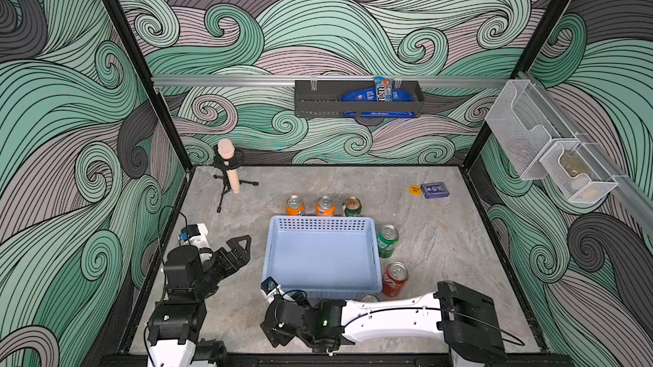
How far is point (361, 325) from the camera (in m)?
0.511
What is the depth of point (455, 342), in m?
0.412
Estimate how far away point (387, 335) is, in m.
0.499
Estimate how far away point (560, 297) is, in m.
0.811
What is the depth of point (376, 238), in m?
0.920
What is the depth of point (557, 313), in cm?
81.9
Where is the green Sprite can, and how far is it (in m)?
(387, 238), 0.890 m
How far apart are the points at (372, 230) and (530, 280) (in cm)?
51.5
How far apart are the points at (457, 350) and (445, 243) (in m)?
0.629
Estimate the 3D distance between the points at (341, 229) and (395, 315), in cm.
53.6
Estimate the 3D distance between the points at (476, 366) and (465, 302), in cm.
21.8
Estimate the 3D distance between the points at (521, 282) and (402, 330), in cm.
72.3
